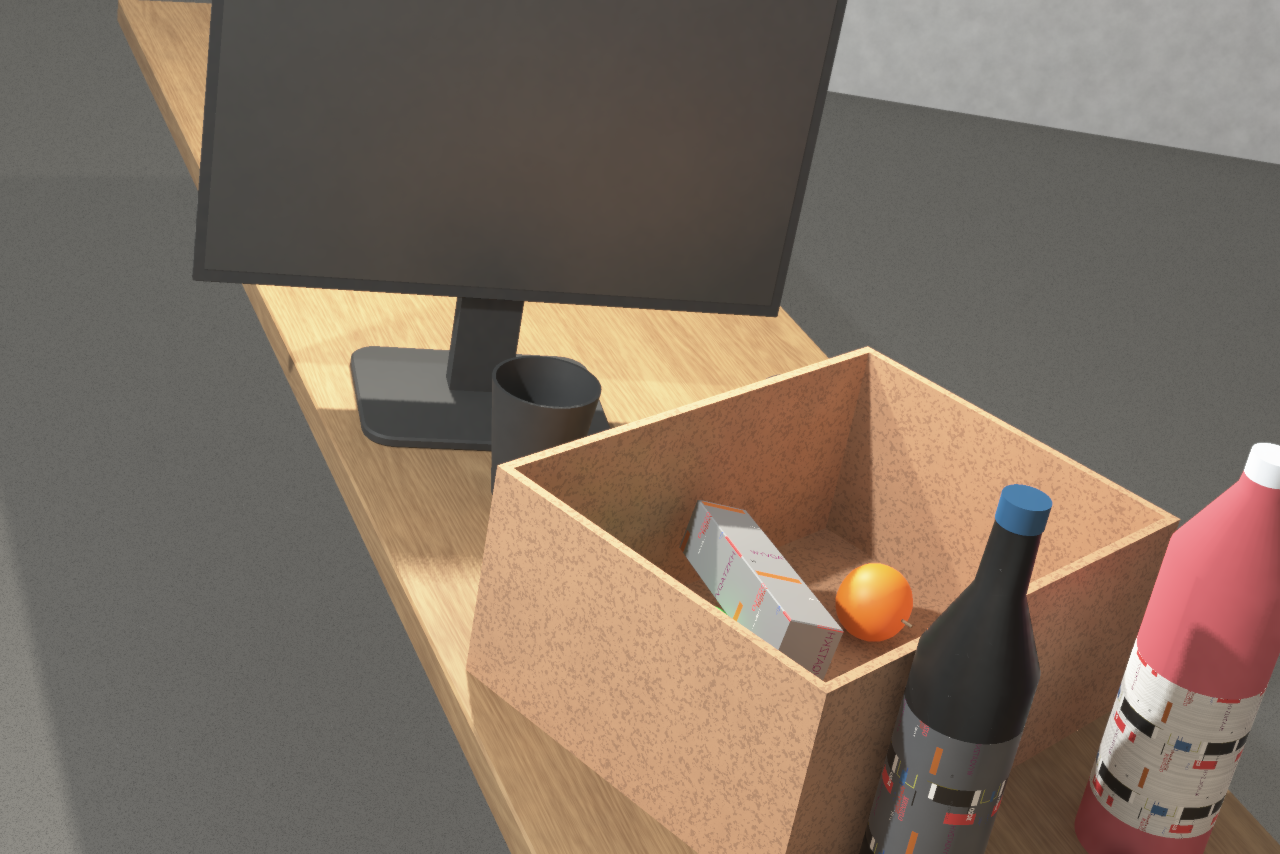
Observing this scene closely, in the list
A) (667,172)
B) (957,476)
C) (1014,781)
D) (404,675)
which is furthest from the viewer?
(404,675)

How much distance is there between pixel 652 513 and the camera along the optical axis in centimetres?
153.3

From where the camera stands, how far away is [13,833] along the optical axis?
2235 mm

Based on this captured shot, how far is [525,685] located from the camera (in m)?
1.422

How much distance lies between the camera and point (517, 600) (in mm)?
1407

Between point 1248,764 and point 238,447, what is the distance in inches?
59.07

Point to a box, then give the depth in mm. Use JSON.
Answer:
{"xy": [759, 585], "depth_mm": 1414}

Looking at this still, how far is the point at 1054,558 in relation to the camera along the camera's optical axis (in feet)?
5.134

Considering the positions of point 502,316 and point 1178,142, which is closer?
point 502,316

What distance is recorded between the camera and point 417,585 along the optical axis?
1.552 metres

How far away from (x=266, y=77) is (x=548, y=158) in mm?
242

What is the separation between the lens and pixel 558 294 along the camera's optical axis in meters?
1.779

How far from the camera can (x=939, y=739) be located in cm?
123.7

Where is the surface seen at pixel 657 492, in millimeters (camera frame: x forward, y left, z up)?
(1525, -13, -49)

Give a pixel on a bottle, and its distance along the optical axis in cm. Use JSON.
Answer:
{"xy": [965, 700], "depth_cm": 121.9}

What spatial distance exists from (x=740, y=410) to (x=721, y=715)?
33.1 centimetres

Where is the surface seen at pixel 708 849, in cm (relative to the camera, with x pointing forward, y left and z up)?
(132.5, -4.4, -27.3)

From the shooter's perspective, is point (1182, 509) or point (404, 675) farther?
point (1182, 509)

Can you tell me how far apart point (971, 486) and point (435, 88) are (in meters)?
0.536
